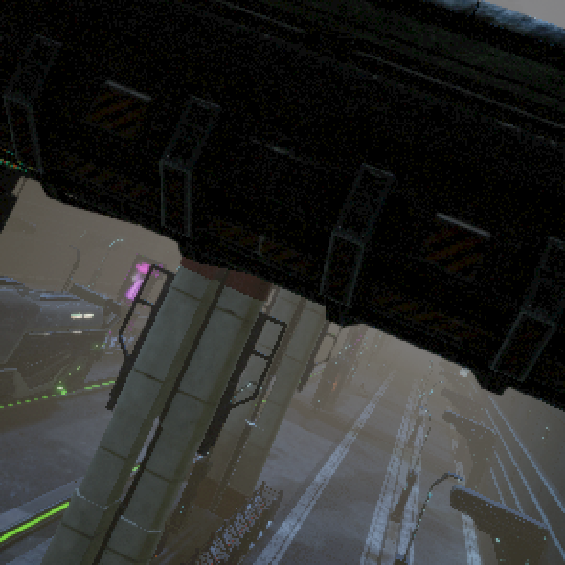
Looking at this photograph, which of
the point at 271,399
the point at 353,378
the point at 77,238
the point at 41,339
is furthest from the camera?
the point at 353,378

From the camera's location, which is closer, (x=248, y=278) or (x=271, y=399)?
(x=248, y=278)

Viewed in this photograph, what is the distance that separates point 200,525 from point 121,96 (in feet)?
73.8

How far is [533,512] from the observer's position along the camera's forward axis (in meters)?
25.1

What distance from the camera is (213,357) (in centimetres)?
1479

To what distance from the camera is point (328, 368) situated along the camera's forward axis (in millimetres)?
49801

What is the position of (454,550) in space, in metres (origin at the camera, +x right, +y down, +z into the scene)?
(8.85, 13.20, 31.76)

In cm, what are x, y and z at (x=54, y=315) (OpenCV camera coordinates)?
(-1095, 131, 3330)

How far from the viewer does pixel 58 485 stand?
86.4ft

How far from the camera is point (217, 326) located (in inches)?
583

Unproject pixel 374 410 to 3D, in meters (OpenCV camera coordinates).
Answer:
(8.90, 11.54, 58.21)

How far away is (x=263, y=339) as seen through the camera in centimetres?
2562

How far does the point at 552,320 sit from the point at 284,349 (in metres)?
21.8

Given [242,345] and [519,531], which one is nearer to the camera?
[242,345]

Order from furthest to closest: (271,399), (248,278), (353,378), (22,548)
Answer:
(353,378), (271,399), (22,548), (248,278)

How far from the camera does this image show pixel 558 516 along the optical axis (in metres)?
21.6

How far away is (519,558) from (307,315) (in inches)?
459

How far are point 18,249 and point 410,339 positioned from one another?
5388 centimetres

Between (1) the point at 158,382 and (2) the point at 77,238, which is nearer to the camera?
(1) the point at 158,382

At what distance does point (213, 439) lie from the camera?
15.0 metres

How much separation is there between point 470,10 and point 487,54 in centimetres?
64

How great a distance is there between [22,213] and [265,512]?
36.5 metres

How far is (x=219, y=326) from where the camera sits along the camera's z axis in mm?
14793
